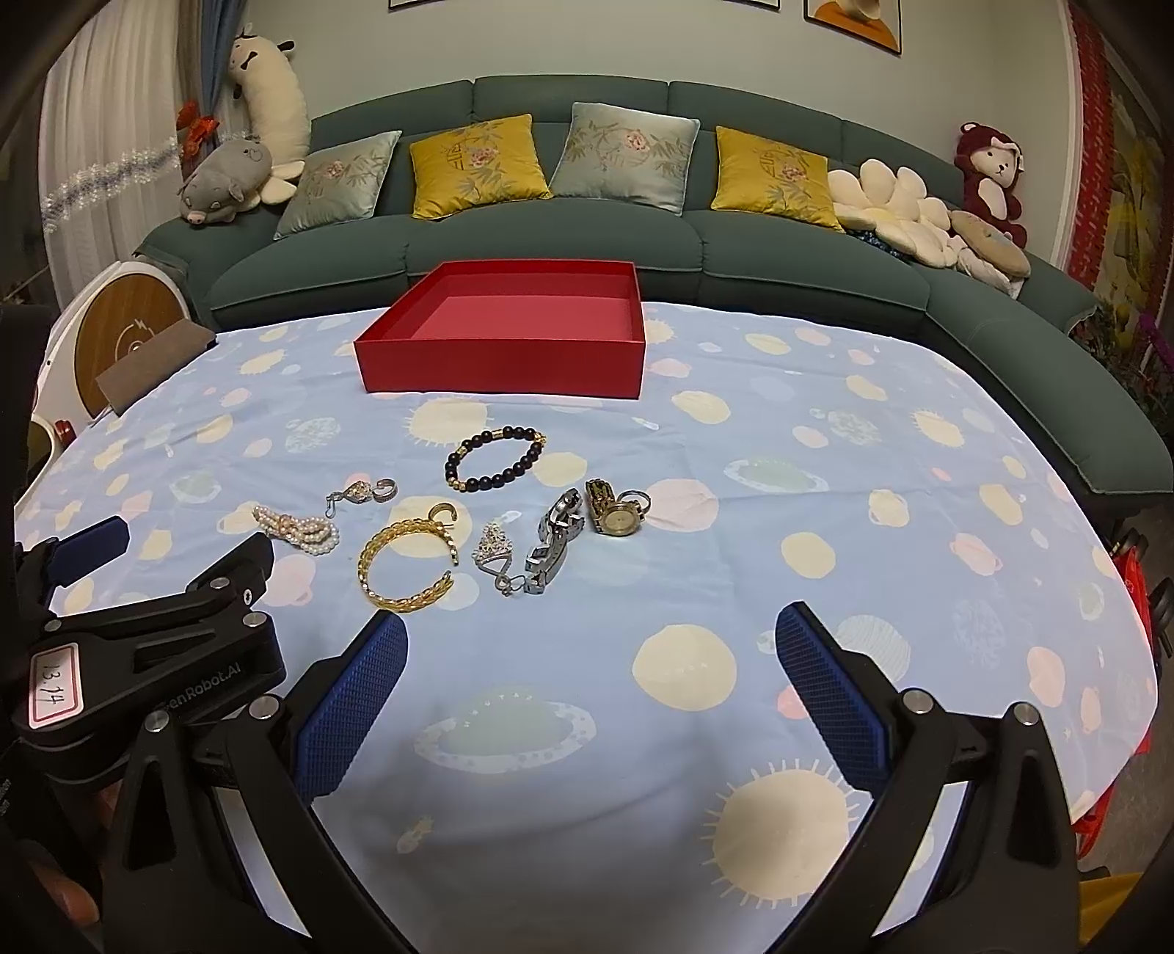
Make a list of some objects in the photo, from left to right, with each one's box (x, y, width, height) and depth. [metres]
light green pillow: [274, 131, 127, 108]; 1.086 m
red box: [354, 260, 291, 138]; 0.461 m
gold bracelet: [357, 502, 102, 111]; 0.249 m
yellow pillow: [410, 114, 142, 105]; 1.114 m
light green pillow: [550, 103, 150, 112]; 1.113 m
gold wristwatch: [586, 478, 65, 58]; 0.244 m
yellow pillow: [711, 126, 132, 106]; 1.103 m

